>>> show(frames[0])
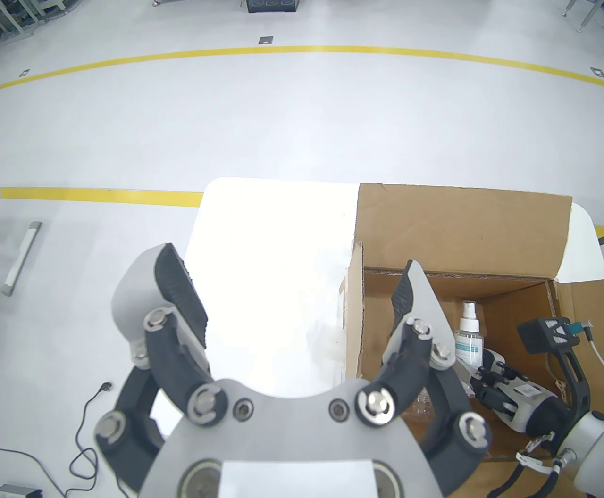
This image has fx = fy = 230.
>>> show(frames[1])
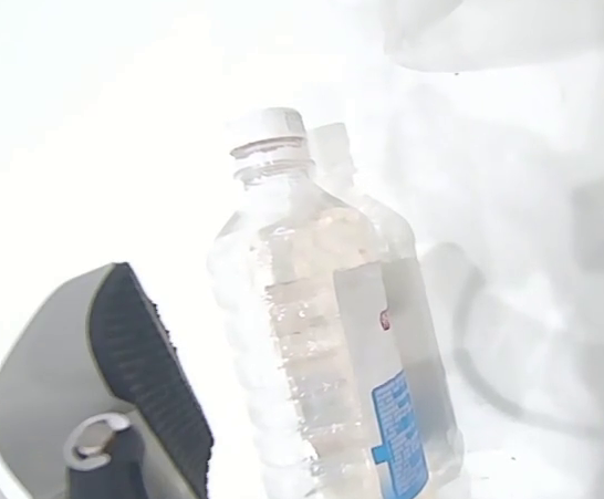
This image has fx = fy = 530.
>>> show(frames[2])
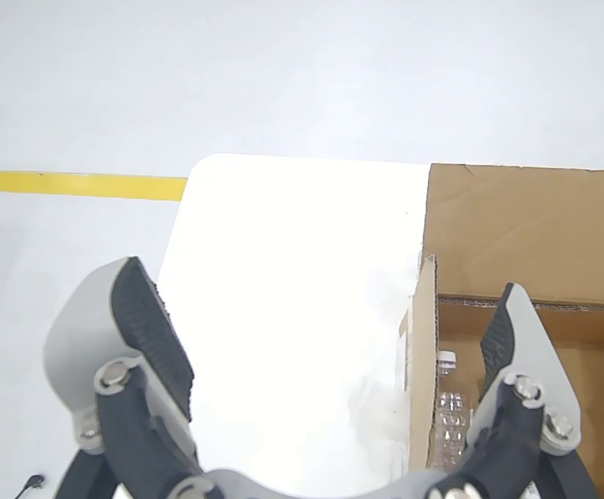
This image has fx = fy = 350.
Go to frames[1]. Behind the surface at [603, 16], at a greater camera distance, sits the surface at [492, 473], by 0.035 meters.
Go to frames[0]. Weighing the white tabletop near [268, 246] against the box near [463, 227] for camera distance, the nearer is the box.
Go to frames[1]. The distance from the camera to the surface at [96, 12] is 0.285 meters.
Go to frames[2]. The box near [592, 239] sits 0.286 meters from the camera.
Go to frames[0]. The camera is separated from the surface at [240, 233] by 0.544 meters.
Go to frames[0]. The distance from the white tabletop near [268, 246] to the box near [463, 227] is 0.368 meters.
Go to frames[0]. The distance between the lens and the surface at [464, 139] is 1.369 meters.
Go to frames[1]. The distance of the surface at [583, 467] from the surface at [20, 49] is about 0.344 meters.
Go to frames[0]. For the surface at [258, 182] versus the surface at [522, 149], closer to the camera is the surface at [258, 182].
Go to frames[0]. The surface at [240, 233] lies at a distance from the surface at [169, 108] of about 1.668 meters.
